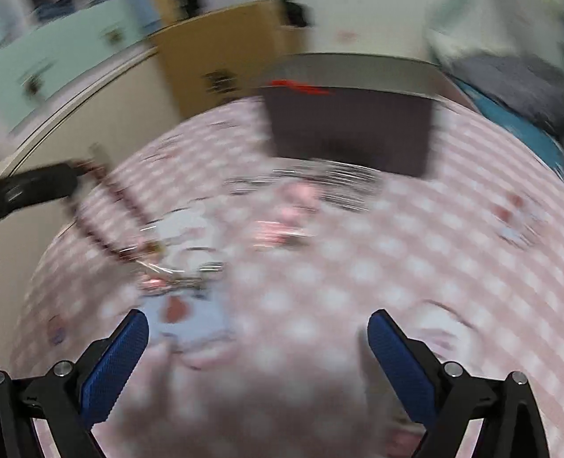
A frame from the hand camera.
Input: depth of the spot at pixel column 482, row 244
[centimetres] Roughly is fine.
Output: 14 centimetres
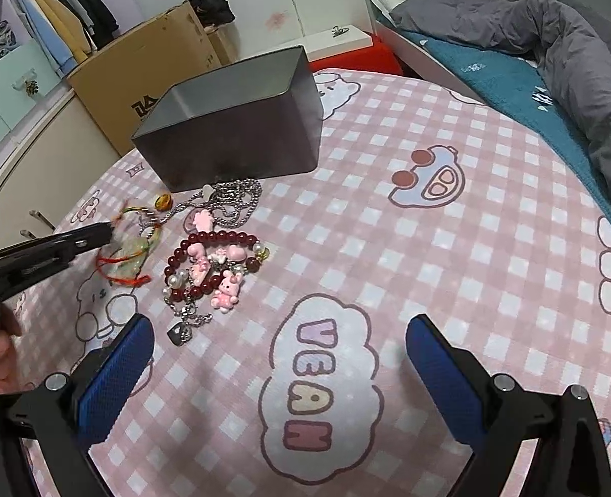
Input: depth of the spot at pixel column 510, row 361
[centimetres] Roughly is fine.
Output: 12 centimetres
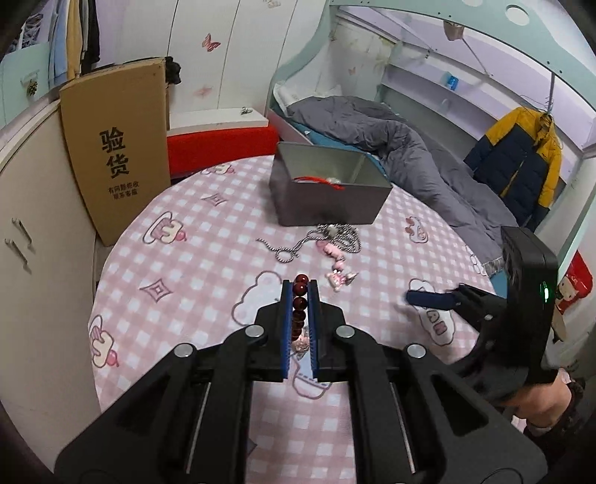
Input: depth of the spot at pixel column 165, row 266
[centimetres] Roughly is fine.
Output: 20 centimetres
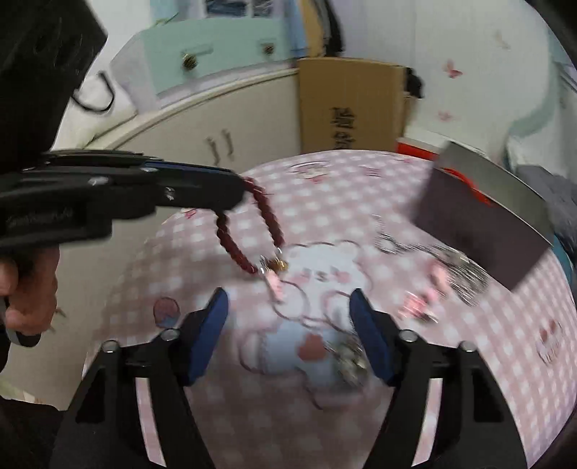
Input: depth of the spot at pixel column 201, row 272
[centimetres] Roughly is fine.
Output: 18 centimetres
